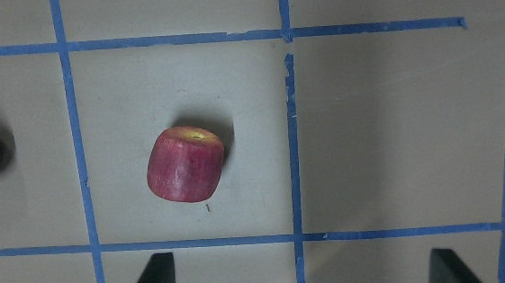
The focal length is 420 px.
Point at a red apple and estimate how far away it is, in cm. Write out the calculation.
Position in the image: (185, 162)
Opposite edges: (178, 201), (193, 127)
Span in the image = sqrt((193 - 178)^2 + (201 - 127)^2) = 76 px
True span ≈ 7.8 cm
Distance from the camera = focal length * true span / span in the image = 420 * 7.8 / 76 = 43.1 cm
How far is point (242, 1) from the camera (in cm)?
43.0
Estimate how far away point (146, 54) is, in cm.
44.3
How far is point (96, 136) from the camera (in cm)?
46.3
